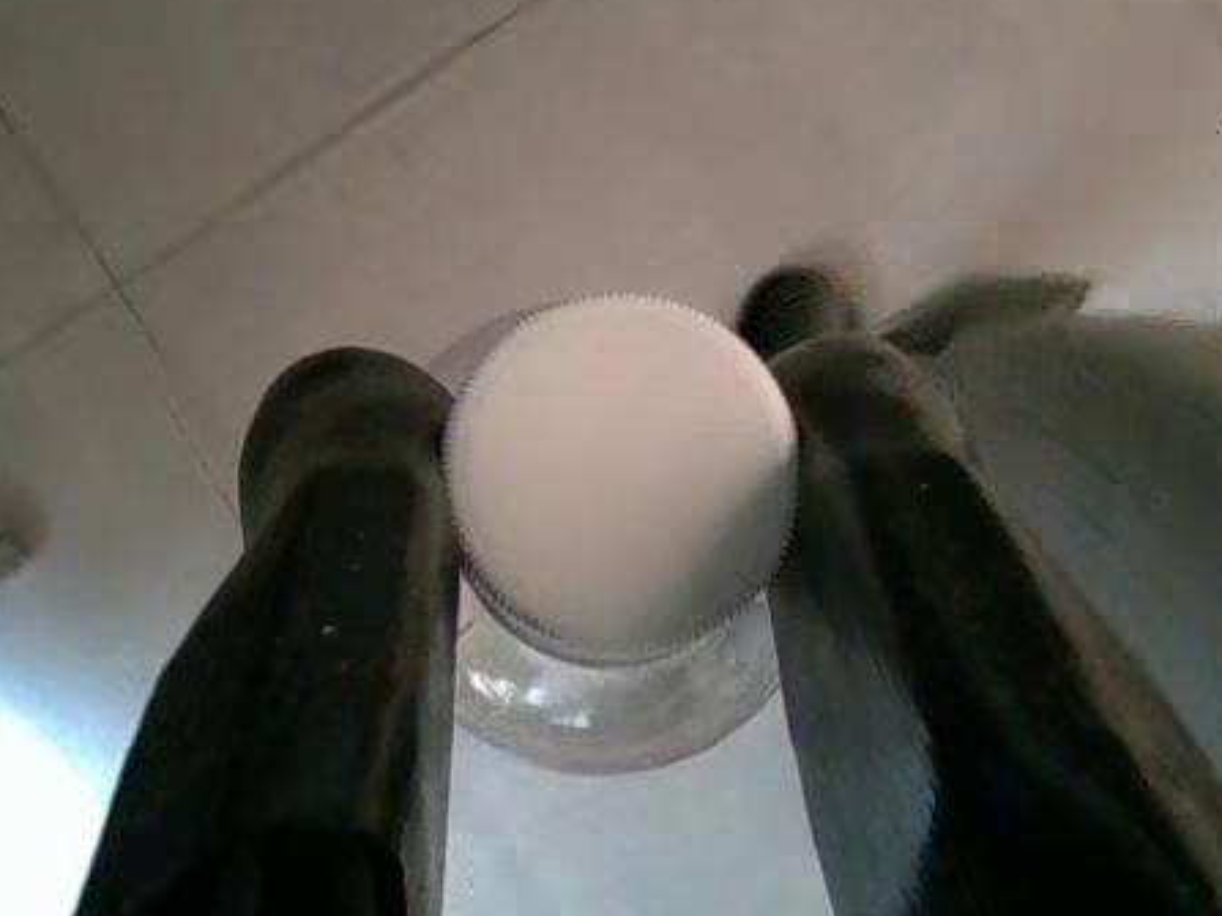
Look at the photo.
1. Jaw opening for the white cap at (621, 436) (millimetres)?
About 26 mm.
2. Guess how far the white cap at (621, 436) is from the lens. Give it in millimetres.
About 84 mm.
